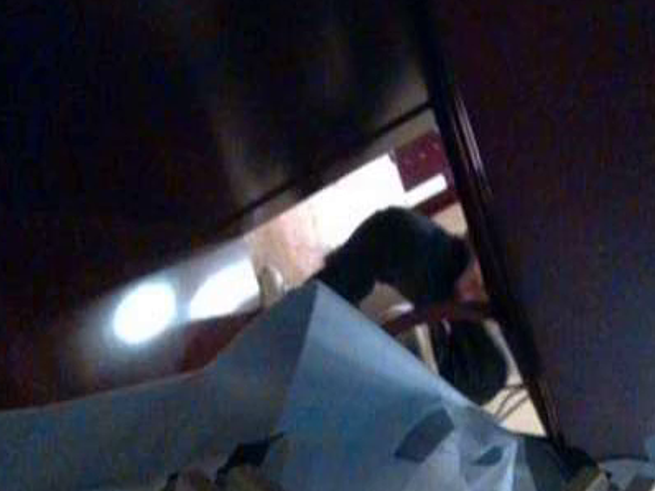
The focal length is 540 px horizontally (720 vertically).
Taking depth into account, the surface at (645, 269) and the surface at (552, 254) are 5 cm apart.
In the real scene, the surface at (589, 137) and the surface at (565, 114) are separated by 2 cm, point to point.
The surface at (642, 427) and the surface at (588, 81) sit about 15 cm from each other.
